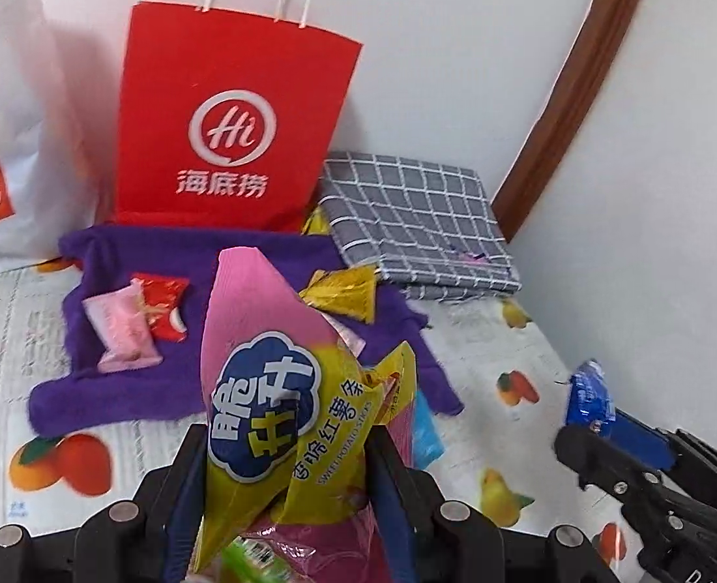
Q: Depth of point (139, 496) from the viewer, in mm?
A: Approximately 72 mm.
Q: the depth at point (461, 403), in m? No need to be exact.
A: Roughly 0.40 m.
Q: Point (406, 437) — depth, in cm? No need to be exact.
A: 14 cm.
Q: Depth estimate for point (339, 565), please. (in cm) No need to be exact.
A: Its depth is about 10 cm.
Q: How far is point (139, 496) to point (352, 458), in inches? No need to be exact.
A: That's roughly 2 in.
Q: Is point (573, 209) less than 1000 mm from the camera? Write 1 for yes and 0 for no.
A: 1
